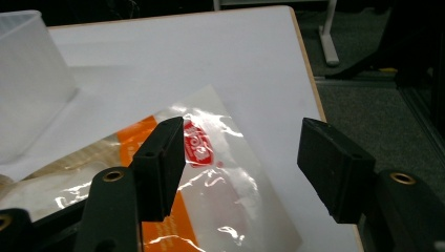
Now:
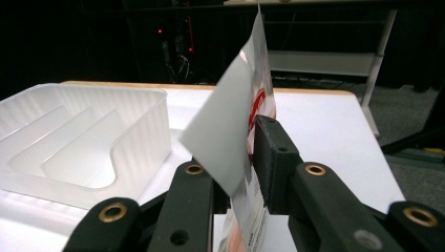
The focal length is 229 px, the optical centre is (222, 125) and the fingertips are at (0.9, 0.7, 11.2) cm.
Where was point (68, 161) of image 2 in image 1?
out of view
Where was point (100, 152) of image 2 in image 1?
out of view
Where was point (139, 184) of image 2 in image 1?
[28, 129]
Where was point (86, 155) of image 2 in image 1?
out of view
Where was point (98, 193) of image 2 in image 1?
out of view
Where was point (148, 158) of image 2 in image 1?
[34, 96]
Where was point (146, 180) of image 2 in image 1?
[42, 122]
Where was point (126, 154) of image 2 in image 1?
out of view
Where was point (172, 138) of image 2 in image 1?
[80, 75]
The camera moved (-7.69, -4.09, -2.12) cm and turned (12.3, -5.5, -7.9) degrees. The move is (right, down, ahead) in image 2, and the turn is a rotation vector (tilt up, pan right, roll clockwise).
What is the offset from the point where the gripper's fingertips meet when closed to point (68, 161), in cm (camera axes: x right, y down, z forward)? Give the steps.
Same point in image 1: out of view, so can't triangulate
Depth by eye ≈ 26.2 cm
Right of the camera = (x - centre x) * depth / focal length = (68 - 222) * 26.2 / 229 = -17.6 cm
Down from the camera = (y - centre y) * depth / focal length = (161 - 125) * 26.2 / 229 = 4.1 cm
From the fingertips = (right, down, depth) - fingertips = (-17.6, 4.1, 26.2) - (0.9, 0.7, 11.2) = (-18.5, 3.4, 15.0) cm
Between the fingers? no
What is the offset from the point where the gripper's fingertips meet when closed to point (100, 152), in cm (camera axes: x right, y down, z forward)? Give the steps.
Same point in image 1: out of view, so can't triangulate
Depth by eye ≈ 30.7 cm
Right of the camera ≈ -16.5 cm
Down from the camera ≈ 3.7 cm
From the fingertips = (right, down, depth) - fingertips = (-16.5, 3.7, 30.7) - (0.9, 0.7, 11.2) = (-17.4, 3.0, 19.5) cm
Between the fingers? no
